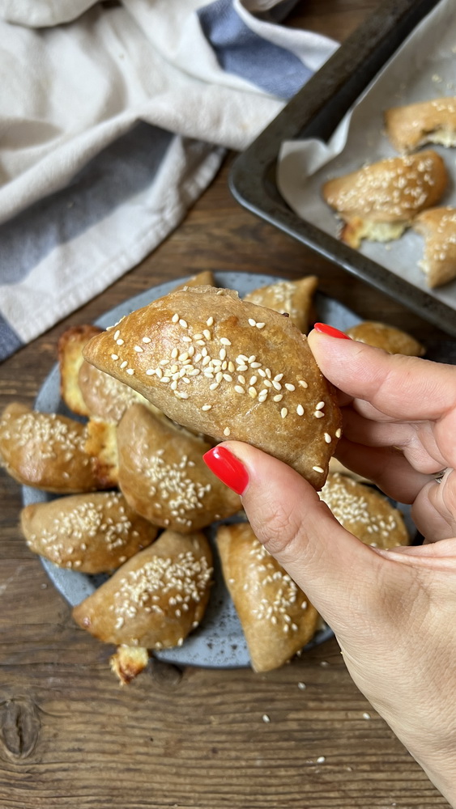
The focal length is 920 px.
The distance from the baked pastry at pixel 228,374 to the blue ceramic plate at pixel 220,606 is 7.9 inches.
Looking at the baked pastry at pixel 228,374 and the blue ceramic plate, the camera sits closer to the baked pastry.
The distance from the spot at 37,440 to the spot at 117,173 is 7.8 inches.
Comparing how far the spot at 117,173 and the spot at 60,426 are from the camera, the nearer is the spot at 60,426.
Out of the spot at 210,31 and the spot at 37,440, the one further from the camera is the spot at 210,31.
